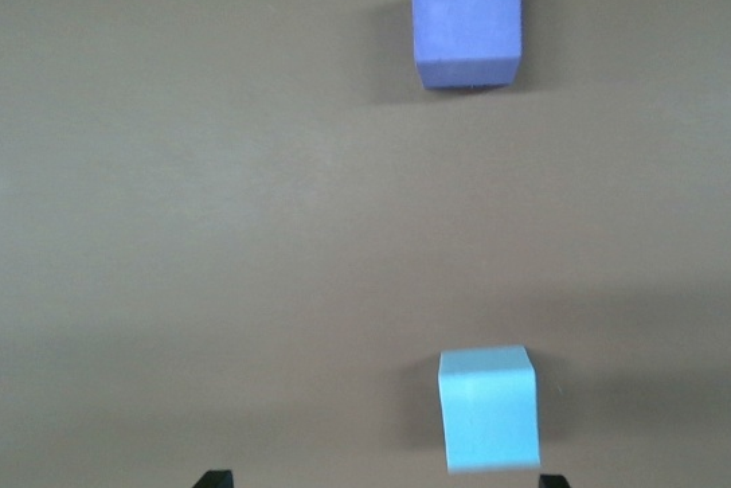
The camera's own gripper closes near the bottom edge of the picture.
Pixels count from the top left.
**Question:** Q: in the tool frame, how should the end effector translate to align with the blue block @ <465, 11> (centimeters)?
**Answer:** Right: 3.5cm, up: 20.2cm

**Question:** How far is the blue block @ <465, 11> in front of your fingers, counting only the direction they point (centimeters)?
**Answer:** 14.7cm

